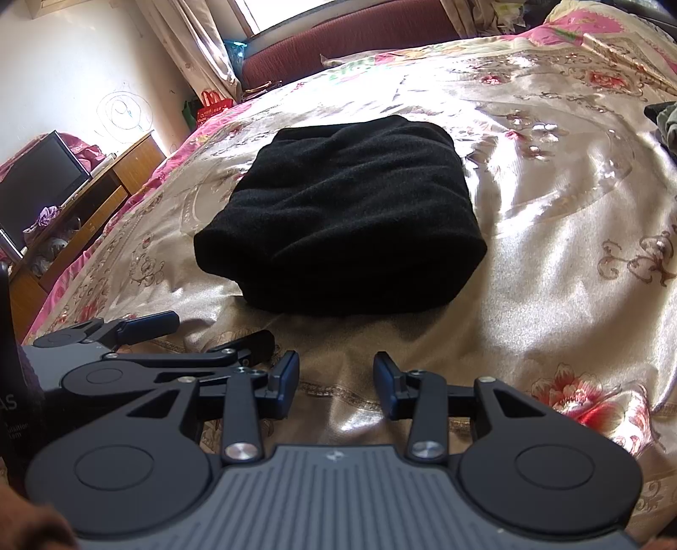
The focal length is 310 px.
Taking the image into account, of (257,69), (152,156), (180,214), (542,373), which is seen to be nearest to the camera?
(542,373)

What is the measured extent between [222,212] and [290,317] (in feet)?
0.299

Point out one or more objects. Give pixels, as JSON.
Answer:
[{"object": "TV", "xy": [42, 181]}]

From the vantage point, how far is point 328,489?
47mm

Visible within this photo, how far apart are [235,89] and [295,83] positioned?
1.191 metres

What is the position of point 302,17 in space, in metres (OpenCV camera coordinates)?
(-0.228, -1.903, 1.643)

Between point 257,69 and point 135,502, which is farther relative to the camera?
point 257,69

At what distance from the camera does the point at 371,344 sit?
0.185 metres

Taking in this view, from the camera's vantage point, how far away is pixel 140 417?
0.065 metres

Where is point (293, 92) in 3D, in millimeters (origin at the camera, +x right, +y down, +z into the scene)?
(-153, -707, 1002)

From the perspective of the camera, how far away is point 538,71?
1.417 feet

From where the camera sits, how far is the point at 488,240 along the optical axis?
0.217 metres

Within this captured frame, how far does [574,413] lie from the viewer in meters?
0.111

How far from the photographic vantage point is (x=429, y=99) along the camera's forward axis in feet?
1.520

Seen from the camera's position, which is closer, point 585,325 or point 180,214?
point 585,325

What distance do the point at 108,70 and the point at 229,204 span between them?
240.6 cm

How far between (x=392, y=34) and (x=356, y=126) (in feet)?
6.328

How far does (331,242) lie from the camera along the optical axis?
178 millimetres
